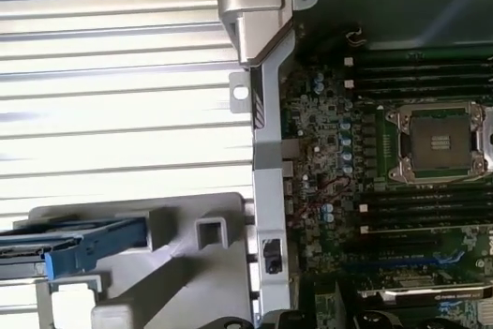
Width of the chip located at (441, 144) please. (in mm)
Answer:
about 58mm
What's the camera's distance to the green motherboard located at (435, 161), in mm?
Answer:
about 356mm
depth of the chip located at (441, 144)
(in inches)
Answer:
about 14.0in
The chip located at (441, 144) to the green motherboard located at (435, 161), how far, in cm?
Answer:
about 1.7cm
